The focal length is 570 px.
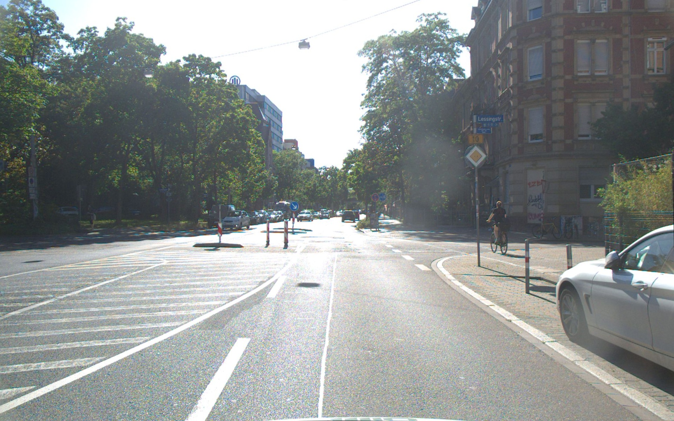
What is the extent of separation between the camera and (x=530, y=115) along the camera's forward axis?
3478 cm

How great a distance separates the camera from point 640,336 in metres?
5.36

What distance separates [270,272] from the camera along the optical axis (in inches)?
524

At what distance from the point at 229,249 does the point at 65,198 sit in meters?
68.1

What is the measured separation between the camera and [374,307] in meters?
8.75

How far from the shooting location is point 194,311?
8.26 m

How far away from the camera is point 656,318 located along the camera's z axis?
16.7 feet

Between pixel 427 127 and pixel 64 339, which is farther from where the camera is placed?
pixel 427 127

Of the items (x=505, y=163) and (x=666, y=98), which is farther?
(x=505, y=163)

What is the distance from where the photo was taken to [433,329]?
724 cm

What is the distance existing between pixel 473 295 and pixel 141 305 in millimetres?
5637

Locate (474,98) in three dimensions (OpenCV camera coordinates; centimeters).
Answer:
(1146, -900, 4936)

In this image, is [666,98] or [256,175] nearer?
[666,98]

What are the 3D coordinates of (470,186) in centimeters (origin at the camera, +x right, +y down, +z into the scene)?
(1206, -189, 5337)

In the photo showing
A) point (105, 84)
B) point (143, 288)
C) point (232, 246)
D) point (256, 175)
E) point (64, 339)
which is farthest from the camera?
point (256, 175)

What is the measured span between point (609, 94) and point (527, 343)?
100 feet

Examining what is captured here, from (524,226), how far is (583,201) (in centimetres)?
361

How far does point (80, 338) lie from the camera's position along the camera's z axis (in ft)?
21.2

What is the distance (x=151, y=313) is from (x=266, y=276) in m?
4.73

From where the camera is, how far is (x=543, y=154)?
3339 centimetres

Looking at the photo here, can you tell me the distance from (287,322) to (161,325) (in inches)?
63.8

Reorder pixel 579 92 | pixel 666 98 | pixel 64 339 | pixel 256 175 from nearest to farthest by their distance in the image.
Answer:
pixel 64 339 < pixel 666 98 < pixel 579 92 < pixel 256 175

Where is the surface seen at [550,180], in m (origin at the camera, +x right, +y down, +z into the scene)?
(12.33, -1.53, 33.55)
